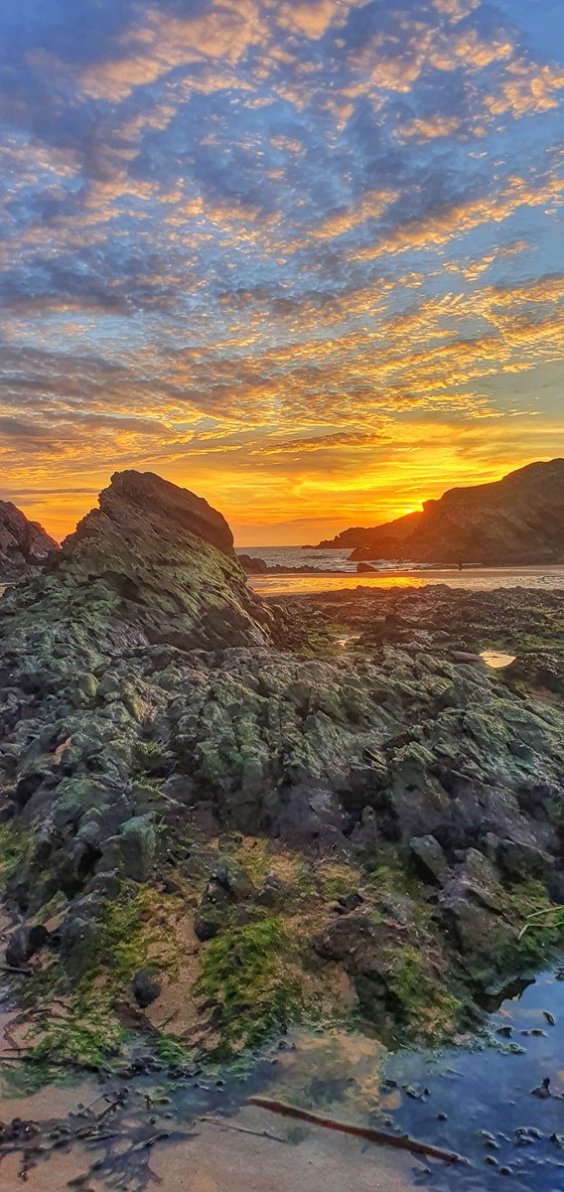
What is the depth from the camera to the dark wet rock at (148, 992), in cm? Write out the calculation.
Edges: (144, 970), (144, 1009)
Physical size across the line of sight ≈ 33.5 cm
Apparent size = 1009 - 970 = 39 px
Focal length ≈ 680 px
Depth = focal length × physical size / apparent size = 680 × 33.5 / 39 = 584.1 cm
